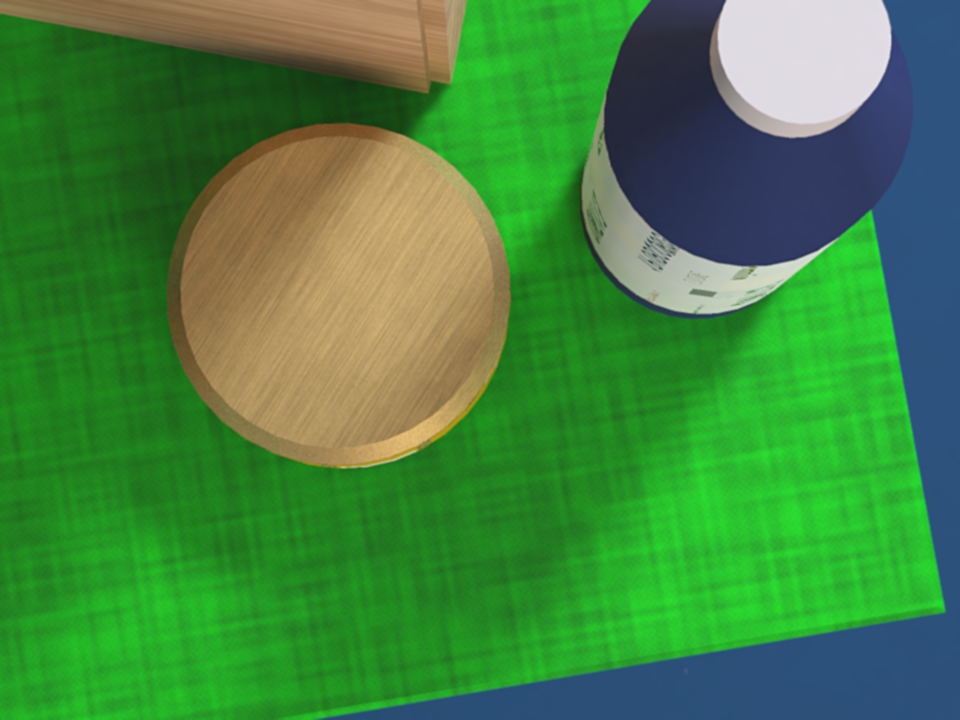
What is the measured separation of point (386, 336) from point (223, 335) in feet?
0.131

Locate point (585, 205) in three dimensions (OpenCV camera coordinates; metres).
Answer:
(0.026, -0.039, 0.532)

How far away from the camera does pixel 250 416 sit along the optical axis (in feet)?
1.706

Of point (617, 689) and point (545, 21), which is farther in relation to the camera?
point (617, 689)

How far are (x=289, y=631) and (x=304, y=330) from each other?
0.083m

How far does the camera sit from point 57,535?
1.814 feet

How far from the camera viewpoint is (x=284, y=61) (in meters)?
0.556

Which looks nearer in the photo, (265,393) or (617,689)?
(265,393)

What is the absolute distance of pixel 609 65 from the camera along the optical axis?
1.844 ft

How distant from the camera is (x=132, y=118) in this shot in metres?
0.561

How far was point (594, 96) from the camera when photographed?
1.842ft

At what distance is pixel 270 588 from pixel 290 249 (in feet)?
0.299

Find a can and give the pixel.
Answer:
[339,295]

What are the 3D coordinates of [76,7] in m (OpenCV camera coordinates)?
(-0.102, -0.089, 0.537)

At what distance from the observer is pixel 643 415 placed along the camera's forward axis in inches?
21.85

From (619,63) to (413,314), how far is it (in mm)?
117

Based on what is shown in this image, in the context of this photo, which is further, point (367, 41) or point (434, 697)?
point (434, 697)

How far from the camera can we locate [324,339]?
521 millimetres
